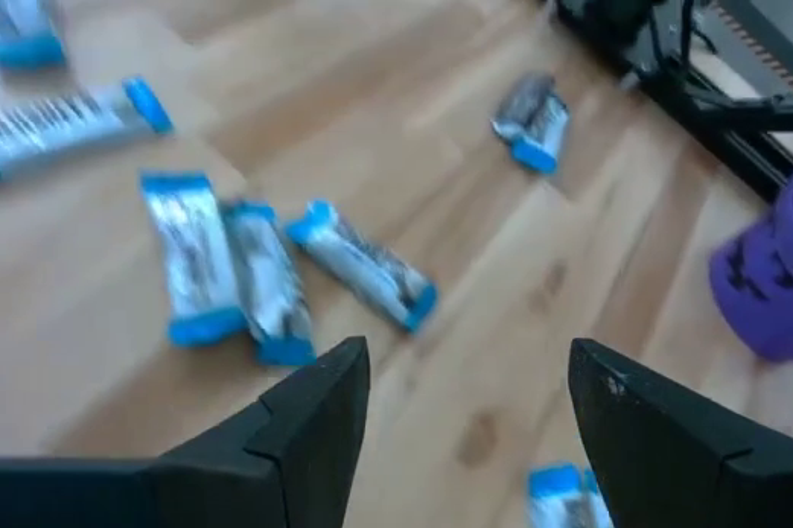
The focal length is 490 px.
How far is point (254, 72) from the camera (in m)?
0.319
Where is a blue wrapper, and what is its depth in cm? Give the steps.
Position in the image: (207, 320)
Endpoints: (165, 261), (228, 249)
Size in pixels = √((228 − 165)² + (261 − 249)²) = 64 px
Real size ≈ 3.0 cm
Distance from the camera = focal length × real size ÷ size in pixels = 490 × 3.0 ÷ 64 = 23.0 cm
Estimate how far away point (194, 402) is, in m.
0.225
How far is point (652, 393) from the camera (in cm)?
7.8
